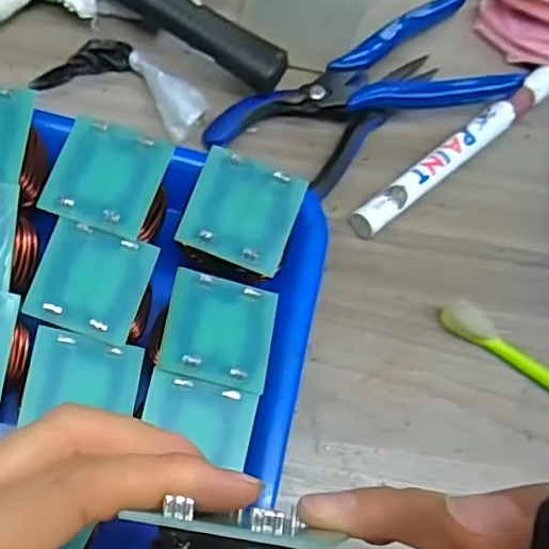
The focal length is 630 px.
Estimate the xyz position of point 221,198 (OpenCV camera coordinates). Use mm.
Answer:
(-25, -30, 287)

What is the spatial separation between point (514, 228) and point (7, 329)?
0.878 ft

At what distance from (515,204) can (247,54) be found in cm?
16.2

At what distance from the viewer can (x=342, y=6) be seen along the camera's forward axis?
1.135ft

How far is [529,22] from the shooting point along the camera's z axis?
16.15 inches

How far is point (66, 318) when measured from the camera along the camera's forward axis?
0.25 meters

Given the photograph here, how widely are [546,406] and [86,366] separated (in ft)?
0.77

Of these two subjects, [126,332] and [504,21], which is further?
[504,21]

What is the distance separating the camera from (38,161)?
284mm

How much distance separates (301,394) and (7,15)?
240 mm

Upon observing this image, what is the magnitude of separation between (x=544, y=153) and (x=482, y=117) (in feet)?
0.16

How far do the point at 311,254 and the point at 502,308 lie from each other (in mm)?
114

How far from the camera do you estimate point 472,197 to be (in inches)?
15.19

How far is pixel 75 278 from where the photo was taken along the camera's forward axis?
0.850 ft

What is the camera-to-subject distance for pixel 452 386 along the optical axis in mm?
337

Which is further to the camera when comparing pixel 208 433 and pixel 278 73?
pixel 278 73

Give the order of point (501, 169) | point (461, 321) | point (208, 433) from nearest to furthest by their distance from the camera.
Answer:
point (208, 433)
point (461, 321)
point (501, 169)

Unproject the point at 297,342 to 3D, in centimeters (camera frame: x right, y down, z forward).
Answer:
(0.8, 3.2, 29.4)

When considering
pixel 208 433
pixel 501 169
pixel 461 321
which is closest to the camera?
pixel 208 433

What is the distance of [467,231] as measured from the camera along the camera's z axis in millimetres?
373

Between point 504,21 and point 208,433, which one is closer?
point 208,433

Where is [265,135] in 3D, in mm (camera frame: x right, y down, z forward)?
(-9, -68, 365)

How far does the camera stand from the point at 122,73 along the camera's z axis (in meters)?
0.36
